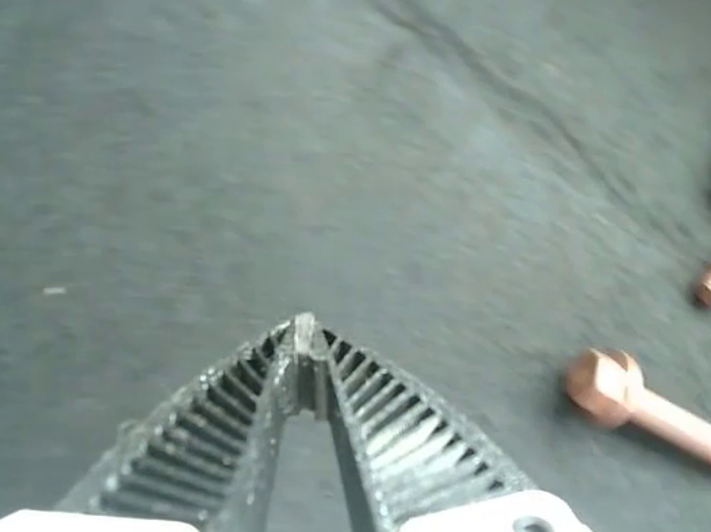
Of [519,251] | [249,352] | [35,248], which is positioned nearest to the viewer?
[249,352]

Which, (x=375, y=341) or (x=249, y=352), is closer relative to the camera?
(x=249, y=352)

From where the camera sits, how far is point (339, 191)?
16.3 centimetres

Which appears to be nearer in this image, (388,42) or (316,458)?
(316,458)

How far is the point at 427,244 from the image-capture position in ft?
0.547

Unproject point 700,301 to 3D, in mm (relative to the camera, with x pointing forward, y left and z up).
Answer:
(188, -106, -11)

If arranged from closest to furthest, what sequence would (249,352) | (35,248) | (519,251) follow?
(249,352)
(35,248)
(519,251)

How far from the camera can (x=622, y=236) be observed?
18.5 cm

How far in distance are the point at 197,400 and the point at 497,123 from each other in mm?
123

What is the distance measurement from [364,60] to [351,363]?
97mm

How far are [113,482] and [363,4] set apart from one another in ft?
0.474

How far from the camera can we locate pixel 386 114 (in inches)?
6.75

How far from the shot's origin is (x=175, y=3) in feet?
0.531

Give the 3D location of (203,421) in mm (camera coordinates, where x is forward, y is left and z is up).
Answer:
(96, 23, -24)

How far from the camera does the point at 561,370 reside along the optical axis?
170 mm

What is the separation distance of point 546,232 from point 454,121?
0.042 meters

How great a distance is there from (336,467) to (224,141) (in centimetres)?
8.6

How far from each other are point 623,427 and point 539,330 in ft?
0.117

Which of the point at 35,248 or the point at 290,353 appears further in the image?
the point at 35,248

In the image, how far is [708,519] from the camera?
17.4 cm

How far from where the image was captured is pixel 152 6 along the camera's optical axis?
16.0 cm

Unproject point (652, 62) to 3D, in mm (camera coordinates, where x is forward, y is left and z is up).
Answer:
(202, -98, 67)

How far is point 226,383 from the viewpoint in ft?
0.346
